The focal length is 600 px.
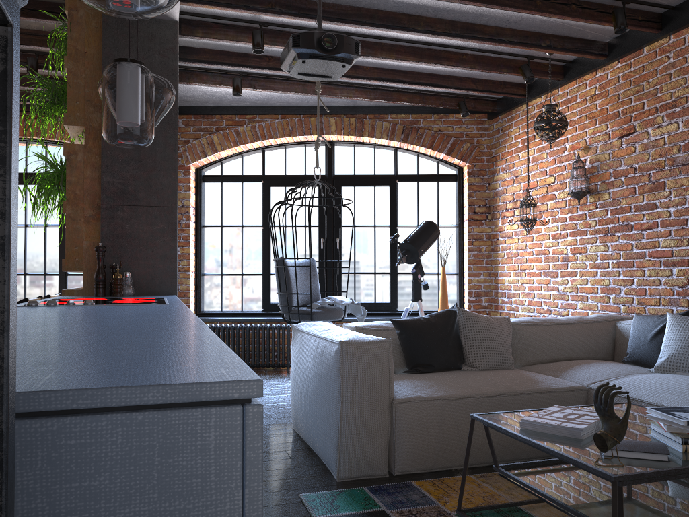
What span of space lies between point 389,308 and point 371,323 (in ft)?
9.23

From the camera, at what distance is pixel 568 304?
5024mm

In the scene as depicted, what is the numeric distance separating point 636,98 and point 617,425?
3408mm

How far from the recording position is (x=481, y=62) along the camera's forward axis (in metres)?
4.80

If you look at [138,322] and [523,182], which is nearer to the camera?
[138,322]

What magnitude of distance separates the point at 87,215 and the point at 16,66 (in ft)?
10.9

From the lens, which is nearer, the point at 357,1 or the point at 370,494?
the point at 370,494

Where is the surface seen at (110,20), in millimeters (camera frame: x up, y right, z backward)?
(1345, -1301, -3320)

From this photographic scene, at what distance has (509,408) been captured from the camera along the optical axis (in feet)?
9.79

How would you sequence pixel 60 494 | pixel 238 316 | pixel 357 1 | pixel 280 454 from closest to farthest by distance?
pixel 60 494 → pixel 280 454 → pixel 357 1 → pixel 238 316

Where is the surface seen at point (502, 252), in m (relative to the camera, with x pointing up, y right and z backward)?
(0.10, 1.59, -6.00)

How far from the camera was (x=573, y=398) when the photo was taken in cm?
310

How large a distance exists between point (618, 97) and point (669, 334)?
6.62ft

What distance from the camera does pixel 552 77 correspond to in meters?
5.00

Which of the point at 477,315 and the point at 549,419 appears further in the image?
the point at 477,315

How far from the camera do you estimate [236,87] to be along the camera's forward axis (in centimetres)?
515

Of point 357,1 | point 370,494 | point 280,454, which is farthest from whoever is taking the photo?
point 357,1

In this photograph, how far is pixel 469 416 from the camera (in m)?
2.91

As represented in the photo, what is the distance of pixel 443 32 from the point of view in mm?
4130

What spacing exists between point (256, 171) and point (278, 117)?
126 ft

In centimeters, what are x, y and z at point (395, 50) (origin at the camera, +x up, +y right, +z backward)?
(162, 40, -458)

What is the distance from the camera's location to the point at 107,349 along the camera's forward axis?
81 centimetres

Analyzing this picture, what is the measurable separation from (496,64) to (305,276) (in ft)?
7.60
